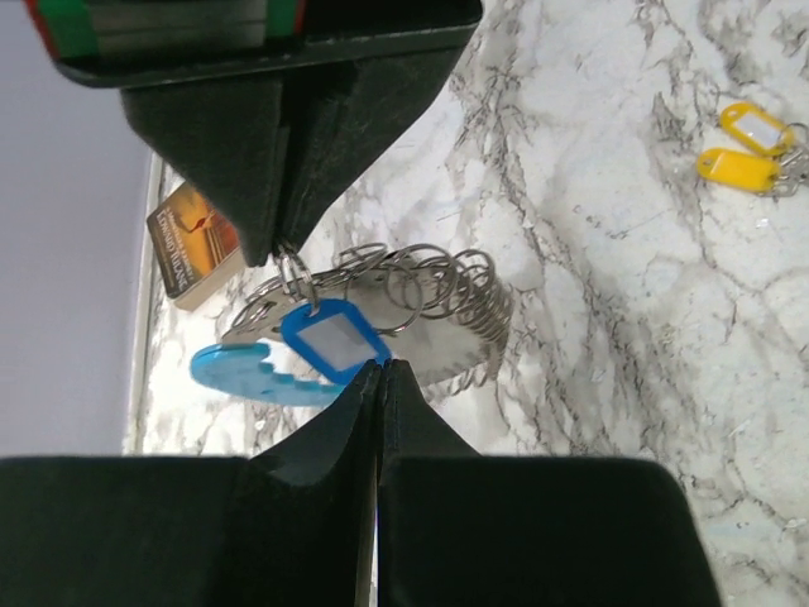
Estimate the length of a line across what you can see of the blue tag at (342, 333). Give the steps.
Physical size ≈ 2.1 cm
Endpoints: (307, 360), (363, 318)
Size in pixels = √((363 - 307)² + (360 - 318)²) = 70 px
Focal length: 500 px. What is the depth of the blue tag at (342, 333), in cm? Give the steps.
Distance from the camera = focal length · physical size / size in pixels = 500 · 2.1 / 70 = 15.0 cm
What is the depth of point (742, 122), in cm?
32.7
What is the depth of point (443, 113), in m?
0.43
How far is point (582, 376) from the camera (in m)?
0.34
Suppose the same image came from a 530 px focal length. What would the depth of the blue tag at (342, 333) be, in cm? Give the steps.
Distance from the camera = focal length · physical size / size in pixels = 530 · 2.1 / 70 = 15.9 cm
